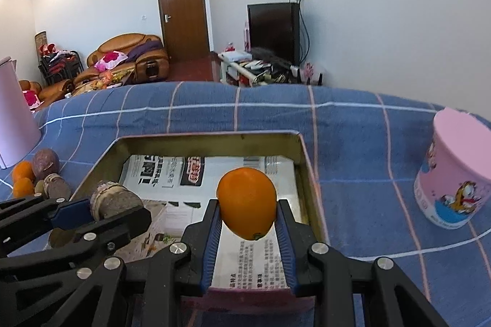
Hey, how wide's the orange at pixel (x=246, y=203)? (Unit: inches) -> ~1.2 in
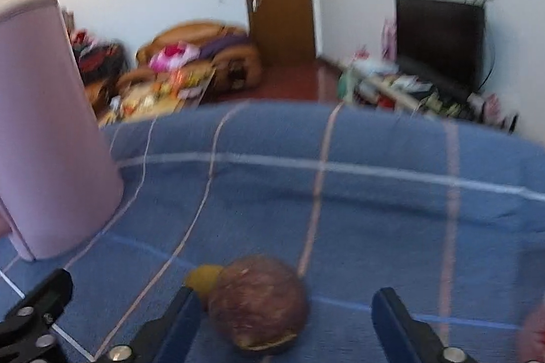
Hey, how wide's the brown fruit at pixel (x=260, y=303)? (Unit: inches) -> ~1.8 in
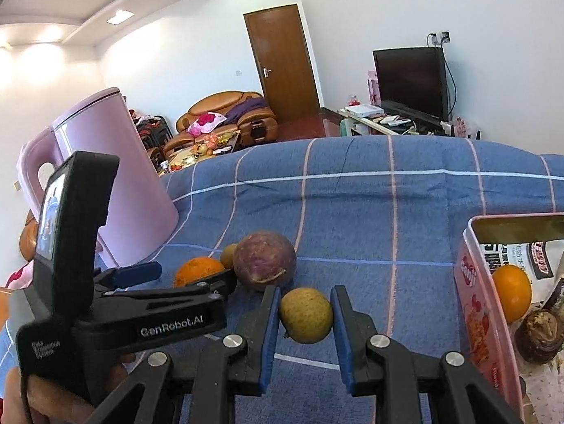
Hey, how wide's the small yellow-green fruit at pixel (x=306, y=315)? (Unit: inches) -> ~0.9 in
